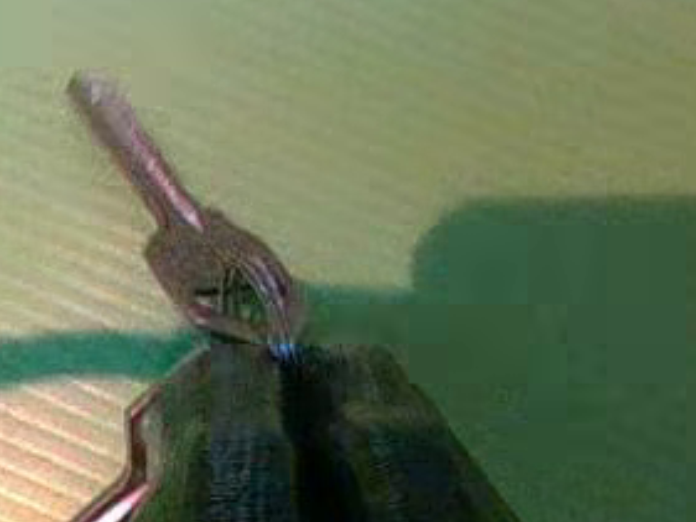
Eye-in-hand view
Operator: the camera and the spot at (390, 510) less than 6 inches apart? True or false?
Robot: true
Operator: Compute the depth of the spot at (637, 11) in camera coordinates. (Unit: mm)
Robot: approximately 137 millimetres
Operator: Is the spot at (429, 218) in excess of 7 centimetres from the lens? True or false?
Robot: true
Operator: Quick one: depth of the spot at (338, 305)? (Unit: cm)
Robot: approximately 12.1 centimetres
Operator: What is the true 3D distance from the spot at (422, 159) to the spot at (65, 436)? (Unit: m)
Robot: approximately 0.055 metres
